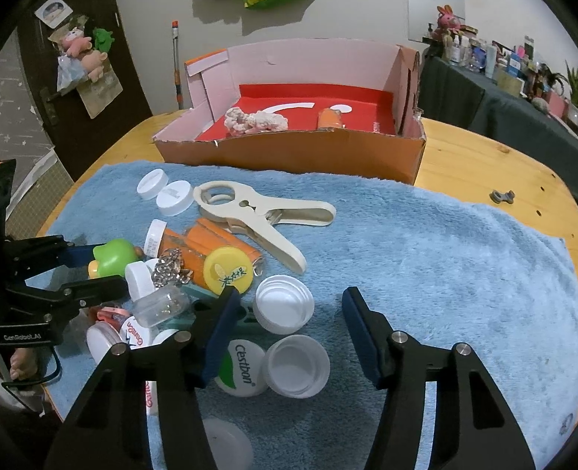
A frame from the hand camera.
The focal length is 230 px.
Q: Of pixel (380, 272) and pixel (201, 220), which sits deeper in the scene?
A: pixel (201, 220)
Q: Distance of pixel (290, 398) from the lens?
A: about 96 millimetres
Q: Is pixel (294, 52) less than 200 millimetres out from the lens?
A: no
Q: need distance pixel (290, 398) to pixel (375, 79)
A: about 377 millimetres
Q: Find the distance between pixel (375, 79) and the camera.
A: about 263 millimetres
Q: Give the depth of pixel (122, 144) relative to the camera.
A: about 380 millimetres
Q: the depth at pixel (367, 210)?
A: about 163 millimetres
